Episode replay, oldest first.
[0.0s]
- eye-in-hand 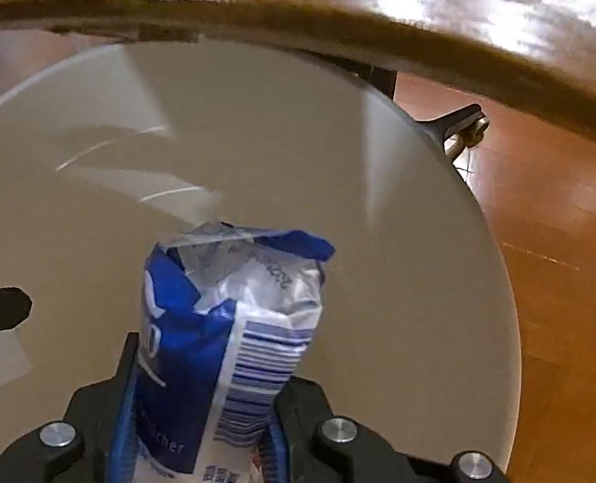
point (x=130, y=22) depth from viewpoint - 3.4 inches.
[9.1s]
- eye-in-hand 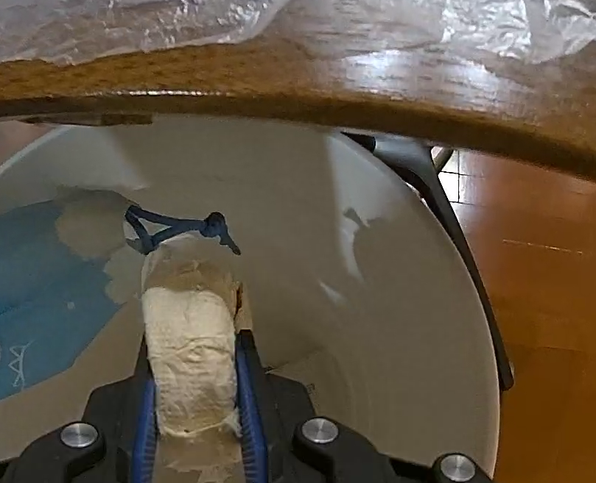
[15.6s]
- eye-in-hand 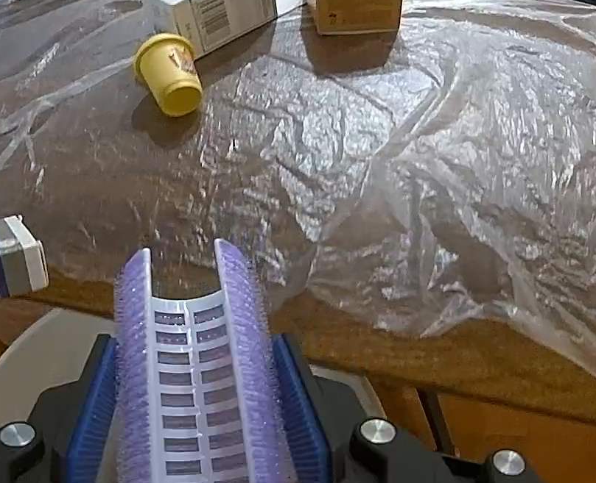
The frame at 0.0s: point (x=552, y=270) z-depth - 34.6 inches.
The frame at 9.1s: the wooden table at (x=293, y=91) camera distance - 3.4 inches.
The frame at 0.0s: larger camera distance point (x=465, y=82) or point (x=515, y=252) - Point (x=515, y=252).
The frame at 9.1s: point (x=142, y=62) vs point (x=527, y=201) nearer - Point (x=142, y=62).
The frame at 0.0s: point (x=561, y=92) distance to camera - 2.7 inches.
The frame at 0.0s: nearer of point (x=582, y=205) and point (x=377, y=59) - Point (x=377, y=59).
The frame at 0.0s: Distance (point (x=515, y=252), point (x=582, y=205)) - 8.9 inches.
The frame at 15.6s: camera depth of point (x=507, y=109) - 9.5 inches.
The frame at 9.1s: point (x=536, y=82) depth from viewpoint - 3.1 inches.
